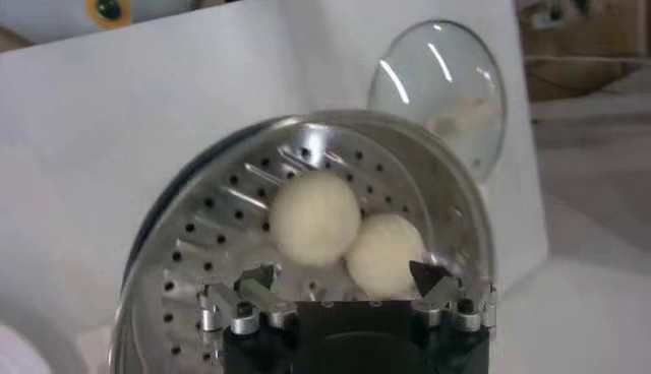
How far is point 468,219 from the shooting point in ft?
0.989

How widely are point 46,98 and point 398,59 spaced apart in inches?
16.80

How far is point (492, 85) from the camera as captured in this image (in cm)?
58.8

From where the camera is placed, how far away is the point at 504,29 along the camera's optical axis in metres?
0.588

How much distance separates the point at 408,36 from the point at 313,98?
0.184m

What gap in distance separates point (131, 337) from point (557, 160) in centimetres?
130.9

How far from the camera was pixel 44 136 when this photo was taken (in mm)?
326

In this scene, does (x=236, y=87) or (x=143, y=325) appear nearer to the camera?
(x=143, y=325)

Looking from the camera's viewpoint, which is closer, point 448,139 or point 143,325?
point 143,325

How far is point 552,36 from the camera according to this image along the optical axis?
188.0 centimetres

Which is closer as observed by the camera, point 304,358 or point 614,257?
point 304,358

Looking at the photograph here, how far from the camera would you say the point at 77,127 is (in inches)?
13.27

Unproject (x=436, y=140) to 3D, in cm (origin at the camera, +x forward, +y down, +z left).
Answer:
(25.7, -3.8, -8.2)

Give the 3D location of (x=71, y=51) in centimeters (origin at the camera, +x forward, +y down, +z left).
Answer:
(32.9, -13.8, 25.4)

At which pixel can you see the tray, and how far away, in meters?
(204, 244), 0.254 meters

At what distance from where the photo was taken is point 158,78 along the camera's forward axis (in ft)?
1.196

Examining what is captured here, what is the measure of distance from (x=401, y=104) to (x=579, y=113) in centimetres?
84.7

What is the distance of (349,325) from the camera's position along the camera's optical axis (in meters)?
0.149
